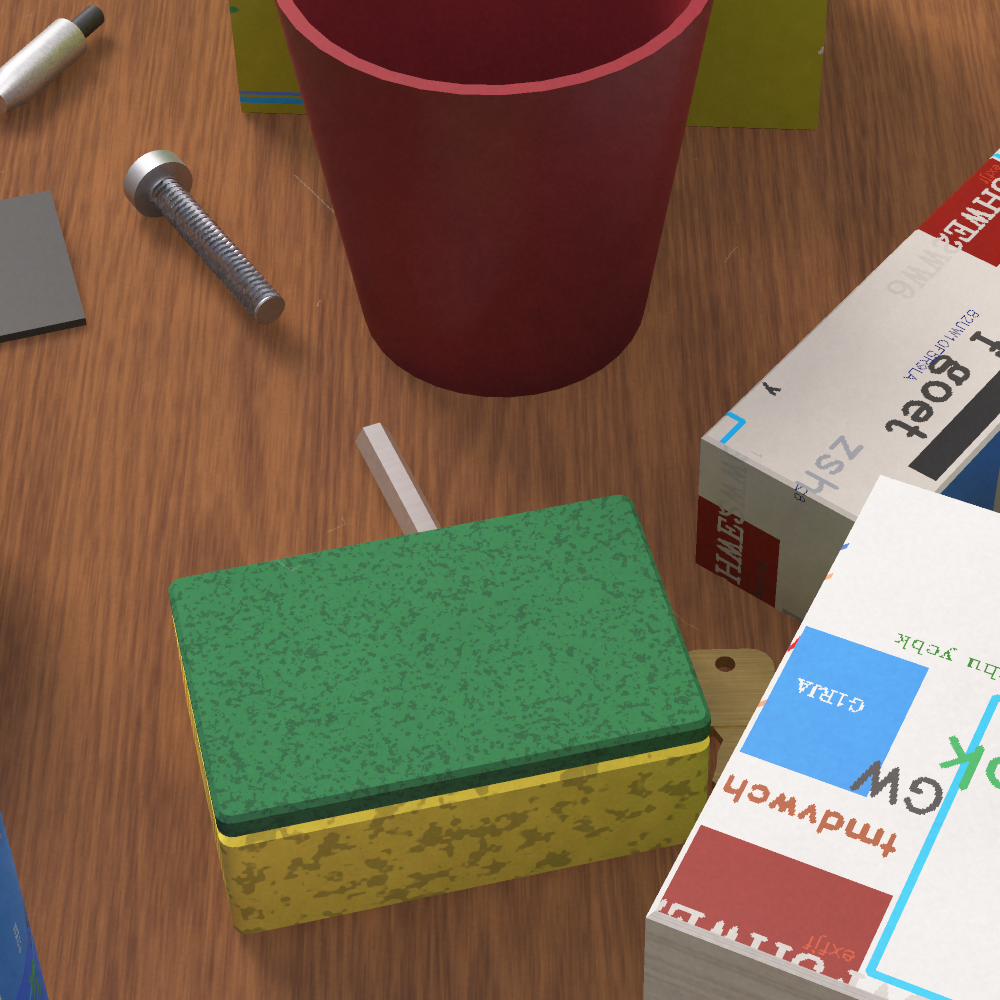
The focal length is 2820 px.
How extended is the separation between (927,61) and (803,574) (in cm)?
18.4

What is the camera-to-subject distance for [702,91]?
66.4cm

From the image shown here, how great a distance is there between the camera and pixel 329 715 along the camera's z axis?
507 mm

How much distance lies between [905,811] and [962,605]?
3.1 centimetres

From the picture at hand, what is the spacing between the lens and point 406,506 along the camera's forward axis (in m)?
0.582

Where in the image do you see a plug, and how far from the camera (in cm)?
[46,58], 68.1 cm

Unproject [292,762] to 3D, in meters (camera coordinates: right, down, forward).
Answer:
(-0.037, 0.047, 0.500)

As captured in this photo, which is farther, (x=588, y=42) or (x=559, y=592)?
(x=588, y=42)

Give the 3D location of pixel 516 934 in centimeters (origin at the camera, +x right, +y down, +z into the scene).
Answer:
(0.3, 8.0, 51.9)

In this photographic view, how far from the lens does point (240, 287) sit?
624 millimetres

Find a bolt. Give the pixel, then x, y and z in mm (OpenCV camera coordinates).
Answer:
(172,200), at (-75, -68, 642)

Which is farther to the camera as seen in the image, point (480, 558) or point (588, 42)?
point (588, 42)

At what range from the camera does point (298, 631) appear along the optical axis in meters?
0.520

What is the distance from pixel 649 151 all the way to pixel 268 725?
0.476 feet

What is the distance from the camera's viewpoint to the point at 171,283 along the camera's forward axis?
640 millimetres

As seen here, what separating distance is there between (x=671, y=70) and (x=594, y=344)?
0.077m

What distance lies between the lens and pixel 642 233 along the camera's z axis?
23.21 inches

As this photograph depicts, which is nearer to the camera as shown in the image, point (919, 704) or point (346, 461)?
point (919, 704)

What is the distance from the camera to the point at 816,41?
2.133 ft
